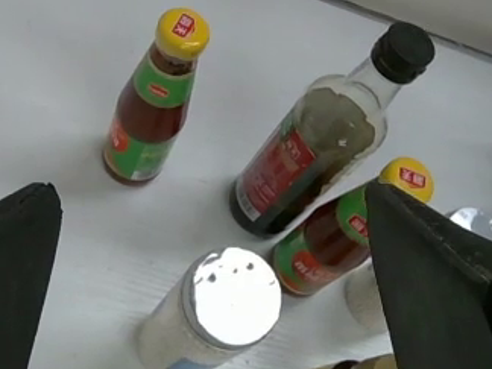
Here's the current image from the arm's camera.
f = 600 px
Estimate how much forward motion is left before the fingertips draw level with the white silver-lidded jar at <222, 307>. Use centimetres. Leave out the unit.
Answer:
4.7
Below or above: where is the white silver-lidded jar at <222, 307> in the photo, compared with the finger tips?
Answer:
below
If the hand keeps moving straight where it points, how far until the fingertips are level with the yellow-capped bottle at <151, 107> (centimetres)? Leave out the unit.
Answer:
18.5
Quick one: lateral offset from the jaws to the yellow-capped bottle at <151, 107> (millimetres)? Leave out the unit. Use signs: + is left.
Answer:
50
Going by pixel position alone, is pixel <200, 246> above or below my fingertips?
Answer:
below
